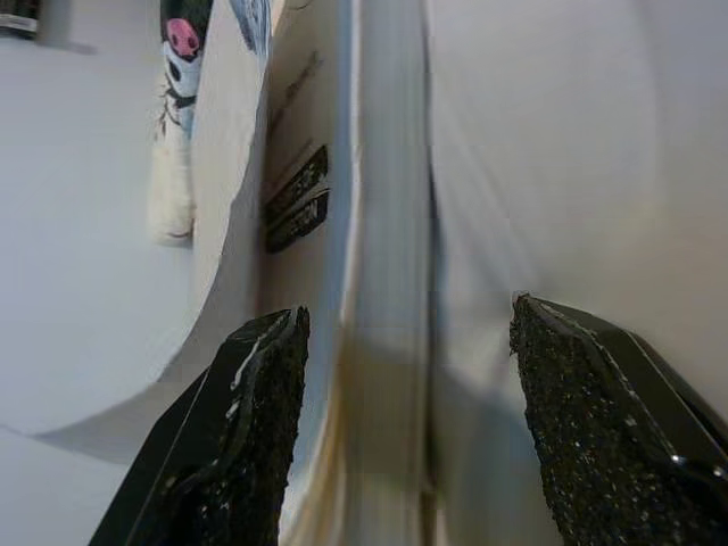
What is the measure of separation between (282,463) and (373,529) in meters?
0.051

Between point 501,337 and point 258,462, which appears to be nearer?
point 258,462

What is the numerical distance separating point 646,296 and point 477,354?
4.3 cm

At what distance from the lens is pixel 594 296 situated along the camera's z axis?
0.092m

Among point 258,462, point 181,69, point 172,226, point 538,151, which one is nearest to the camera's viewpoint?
point 258,462

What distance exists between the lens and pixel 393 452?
11.7cm

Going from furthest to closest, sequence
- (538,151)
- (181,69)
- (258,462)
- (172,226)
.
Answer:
(172,226) > (181,69) > (538,151) > (258,462)

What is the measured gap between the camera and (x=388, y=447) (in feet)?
0.384

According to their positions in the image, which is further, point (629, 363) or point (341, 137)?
point (341, 137)

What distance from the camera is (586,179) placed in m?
0.092

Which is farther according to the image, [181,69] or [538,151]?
[181,69]

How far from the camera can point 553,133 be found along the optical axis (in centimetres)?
9.9

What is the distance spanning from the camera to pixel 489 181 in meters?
0.116

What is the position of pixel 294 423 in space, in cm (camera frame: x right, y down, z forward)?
(-1.4, 2.9, 9.0)

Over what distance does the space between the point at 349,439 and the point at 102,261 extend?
912 mm

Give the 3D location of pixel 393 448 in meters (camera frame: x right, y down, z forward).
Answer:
(0.006, 0.044, 0.117)

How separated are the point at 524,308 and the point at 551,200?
2.5 centimetres

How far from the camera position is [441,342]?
12.0 centimetres

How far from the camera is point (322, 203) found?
0.146m

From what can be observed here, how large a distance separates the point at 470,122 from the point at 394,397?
0.243 feet

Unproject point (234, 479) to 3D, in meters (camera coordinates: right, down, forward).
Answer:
(-0.018, 0.028, 0.063)

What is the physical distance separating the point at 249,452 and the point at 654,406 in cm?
5.7

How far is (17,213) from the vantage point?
2.849 feet
